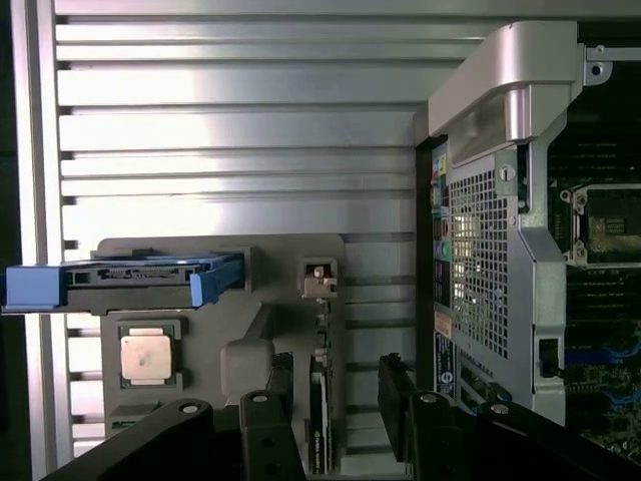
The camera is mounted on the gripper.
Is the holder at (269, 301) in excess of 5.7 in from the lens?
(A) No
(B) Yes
(B)
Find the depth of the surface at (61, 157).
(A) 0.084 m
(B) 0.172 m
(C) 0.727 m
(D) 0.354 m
(D)
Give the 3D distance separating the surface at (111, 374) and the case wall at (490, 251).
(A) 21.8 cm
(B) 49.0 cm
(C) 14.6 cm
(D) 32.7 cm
(D)
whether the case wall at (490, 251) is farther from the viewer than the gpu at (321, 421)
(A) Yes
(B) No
(B)
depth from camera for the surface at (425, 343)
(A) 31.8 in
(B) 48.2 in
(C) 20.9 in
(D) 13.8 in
(D)
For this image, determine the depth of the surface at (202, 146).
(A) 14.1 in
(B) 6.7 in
(A)
